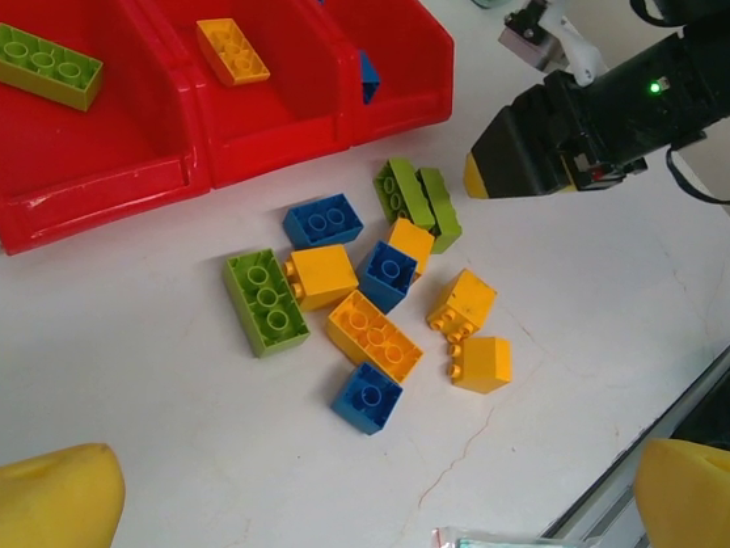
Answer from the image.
Q: If the end effector should aim straight at the long lime green brick @ (15, 58), what in-plane move is needed?
A: left 9.0 in, then up 2.2 in
Q: whats the distance gripper tips -> the small blue brick @ (366, 401)
A: 8.9 in
Q: fingertips to the long lime green brick @ (15, 58), forward component along the tool axis only?
A: 11.1 in
